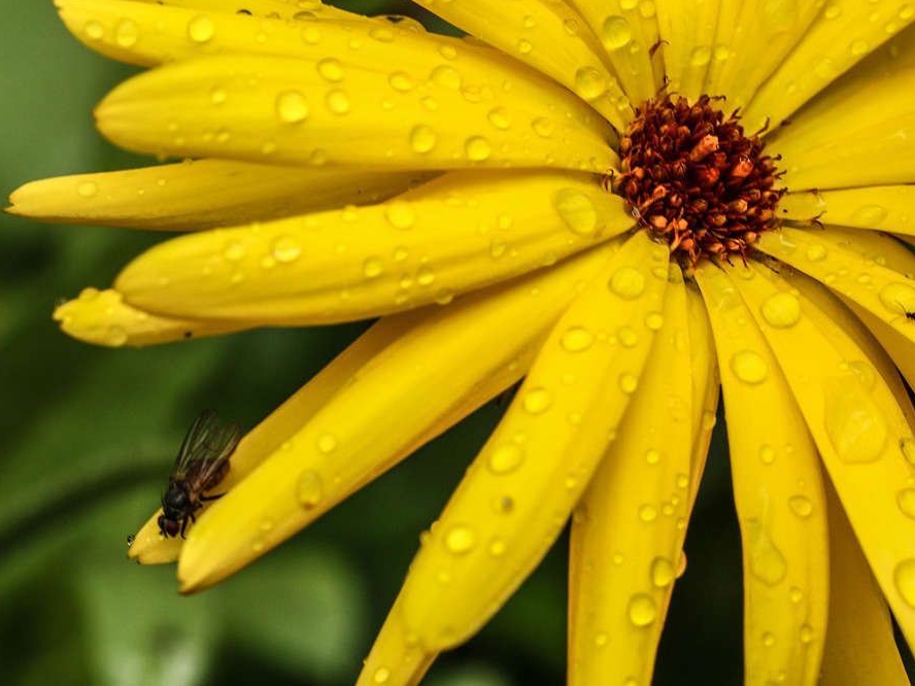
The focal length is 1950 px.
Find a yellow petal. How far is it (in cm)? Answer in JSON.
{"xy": [348, 117], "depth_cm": 9.3}
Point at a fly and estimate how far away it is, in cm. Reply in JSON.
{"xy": [198, 471], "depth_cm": 9.6}
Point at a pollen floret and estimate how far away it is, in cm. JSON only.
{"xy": [698, 178], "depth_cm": 10.7}
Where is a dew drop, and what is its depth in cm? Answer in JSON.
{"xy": [853, 419], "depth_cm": 9.7}
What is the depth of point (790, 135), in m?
0.11
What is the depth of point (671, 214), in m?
0.11
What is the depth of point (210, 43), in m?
0.09
